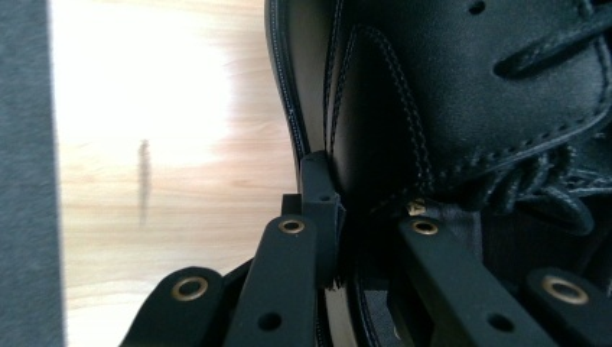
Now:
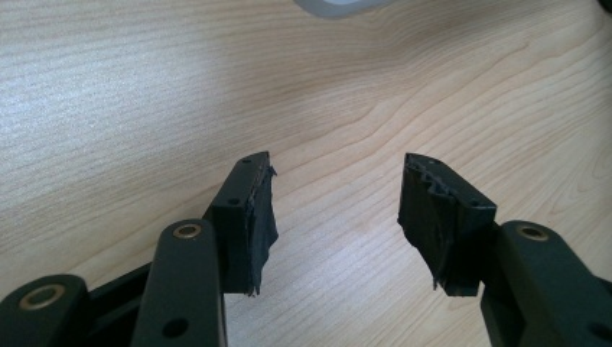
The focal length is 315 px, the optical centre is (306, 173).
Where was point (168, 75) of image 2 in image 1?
hidden
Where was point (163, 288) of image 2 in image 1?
on the gripper
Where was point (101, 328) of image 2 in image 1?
on the gripper
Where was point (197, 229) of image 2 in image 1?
on the gripper
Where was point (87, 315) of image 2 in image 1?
on the gripper
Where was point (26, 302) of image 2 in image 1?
on the gripper
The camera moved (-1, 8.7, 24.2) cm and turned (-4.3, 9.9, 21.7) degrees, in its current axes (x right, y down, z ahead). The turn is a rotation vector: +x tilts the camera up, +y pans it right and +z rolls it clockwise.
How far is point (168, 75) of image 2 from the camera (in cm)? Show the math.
Match in image 1: hidden, so can't triangulate
Depth by eye ~ 11.6 cm
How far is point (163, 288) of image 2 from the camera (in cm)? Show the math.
Match in image 1: it moves with the camera, so can't triangulate
Depth by eye ~ 5.4 cm
